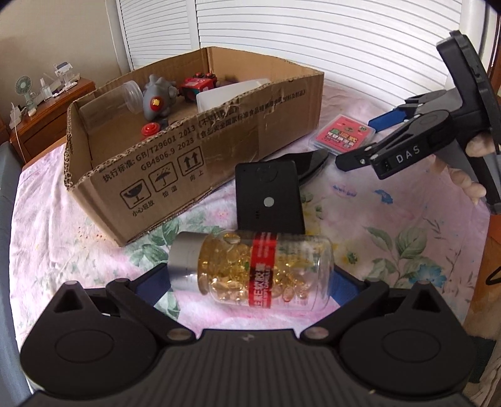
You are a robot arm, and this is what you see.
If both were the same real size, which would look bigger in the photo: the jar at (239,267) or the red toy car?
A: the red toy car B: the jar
B
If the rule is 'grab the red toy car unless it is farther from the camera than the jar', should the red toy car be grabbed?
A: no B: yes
A
